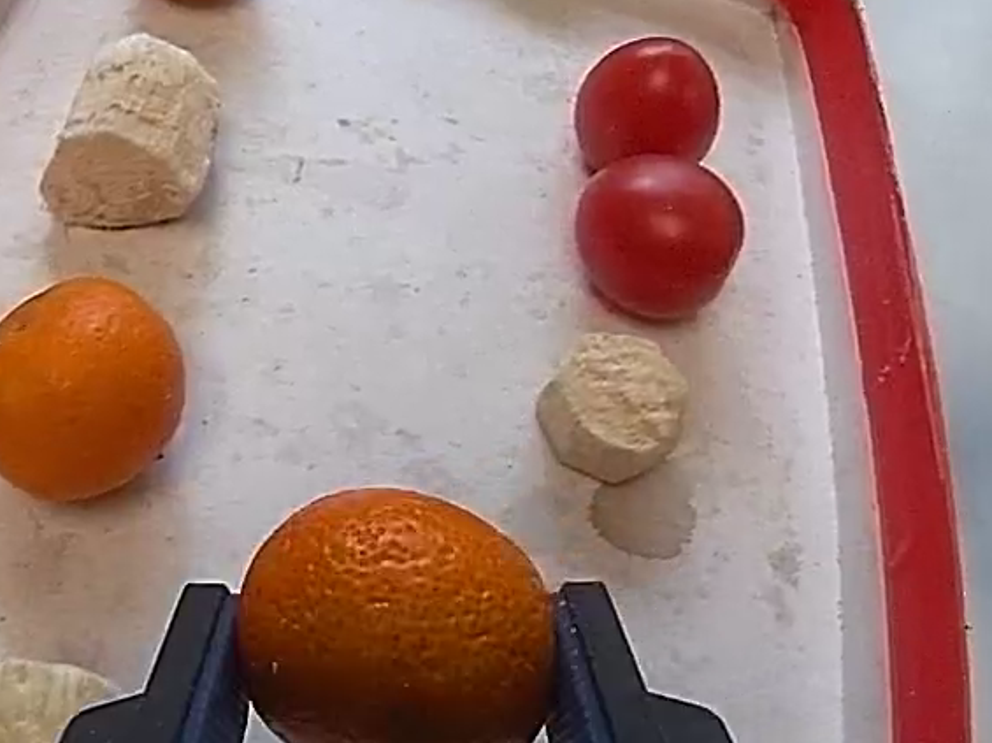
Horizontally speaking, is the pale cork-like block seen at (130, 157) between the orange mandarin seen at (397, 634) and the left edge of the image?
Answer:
yes
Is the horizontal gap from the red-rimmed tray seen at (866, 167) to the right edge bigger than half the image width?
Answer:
no
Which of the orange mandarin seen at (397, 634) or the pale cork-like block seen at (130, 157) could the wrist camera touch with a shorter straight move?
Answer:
the orange mandarin
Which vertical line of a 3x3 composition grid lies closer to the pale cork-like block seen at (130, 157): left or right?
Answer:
left
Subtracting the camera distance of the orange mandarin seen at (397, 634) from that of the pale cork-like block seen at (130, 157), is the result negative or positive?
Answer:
positive
